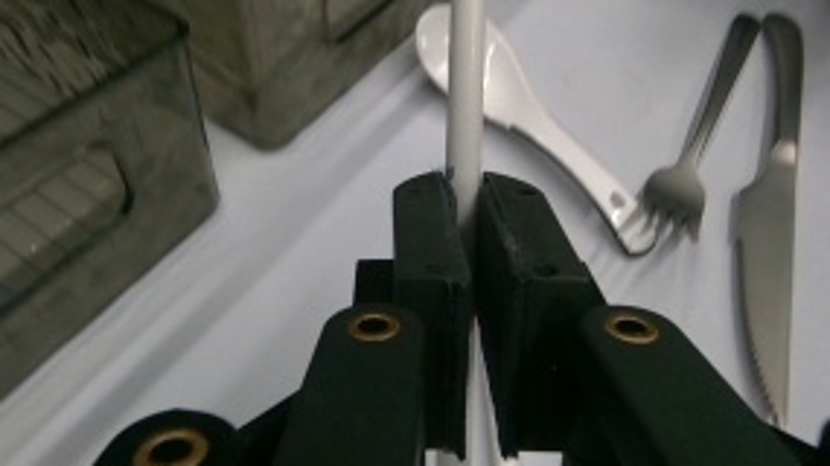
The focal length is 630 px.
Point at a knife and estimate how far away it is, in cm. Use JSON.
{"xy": [764, 199], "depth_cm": 24.8}
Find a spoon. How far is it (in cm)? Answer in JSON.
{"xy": [516, 112], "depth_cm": 26.5}
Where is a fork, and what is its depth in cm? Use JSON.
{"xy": [671, 196], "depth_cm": 24.7}
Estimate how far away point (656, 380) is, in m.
0.063
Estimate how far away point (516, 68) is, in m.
0.282
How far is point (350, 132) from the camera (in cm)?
26.3
